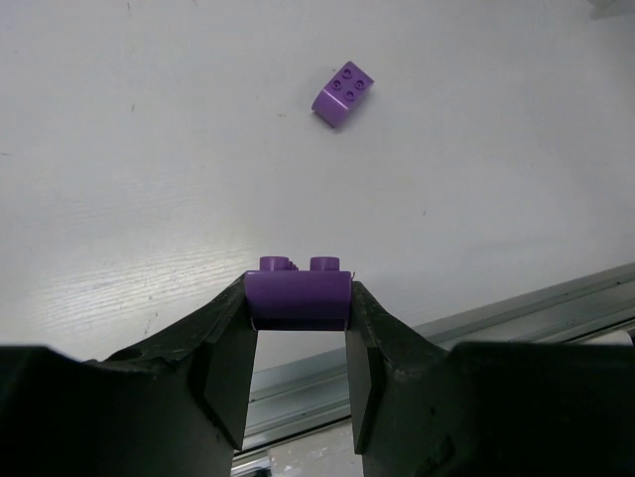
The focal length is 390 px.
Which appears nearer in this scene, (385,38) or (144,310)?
(144,310)

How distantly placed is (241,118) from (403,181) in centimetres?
17.5

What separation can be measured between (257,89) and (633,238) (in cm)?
45.4

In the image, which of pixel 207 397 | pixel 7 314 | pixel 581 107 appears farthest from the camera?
pixel 581 107

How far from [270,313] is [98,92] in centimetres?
34.6

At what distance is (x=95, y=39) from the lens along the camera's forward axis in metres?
0.369

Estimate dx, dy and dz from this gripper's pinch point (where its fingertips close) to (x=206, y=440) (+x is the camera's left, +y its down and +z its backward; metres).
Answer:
(0.017, 0.026, 0.067)

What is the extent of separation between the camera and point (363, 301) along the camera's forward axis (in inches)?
4.51

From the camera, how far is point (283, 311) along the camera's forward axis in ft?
0.405

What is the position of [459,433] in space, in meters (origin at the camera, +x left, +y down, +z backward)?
(-0.015, 0.020, -0.041)

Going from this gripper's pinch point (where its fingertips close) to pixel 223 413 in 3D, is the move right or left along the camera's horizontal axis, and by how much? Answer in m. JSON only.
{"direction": "left", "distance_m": 0.017}

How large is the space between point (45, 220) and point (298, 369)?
0.864 ft

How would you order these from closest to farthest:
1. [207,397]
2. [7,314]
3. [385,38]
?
[207,397], [7,314], [385,38]

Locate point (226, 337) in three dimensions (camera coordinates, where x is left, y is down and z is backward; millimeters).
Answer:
(23, 24, -97)

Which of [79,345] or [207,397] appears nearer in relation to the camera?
[207,397]

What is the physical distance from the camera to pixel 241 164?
1.239 ft

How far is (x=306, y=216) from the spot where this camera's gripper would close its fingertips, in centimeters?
23.7

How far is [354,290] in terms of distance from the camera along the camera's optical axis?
0.126 metres

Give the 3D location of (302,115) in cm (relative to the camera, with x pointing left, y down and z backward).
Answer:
(1.6, -12.8, -39.5)

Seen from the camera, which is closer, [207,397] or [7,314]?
[207,397]

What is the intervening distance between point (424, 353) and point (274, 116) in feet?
1.155

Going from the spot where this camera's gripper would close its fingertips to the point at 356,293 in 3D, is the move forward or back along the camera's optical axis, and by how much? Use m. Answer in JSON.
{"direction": "back", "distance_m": 0.026}

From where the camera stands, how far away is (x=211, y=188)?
14.56 inches

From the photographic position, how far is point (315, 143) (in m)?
0.393

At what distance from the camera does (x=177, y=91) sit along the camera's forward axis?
1.234 feet

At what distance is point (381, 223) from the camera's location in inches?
15.54

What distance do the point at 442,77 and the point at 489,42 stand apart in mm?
80
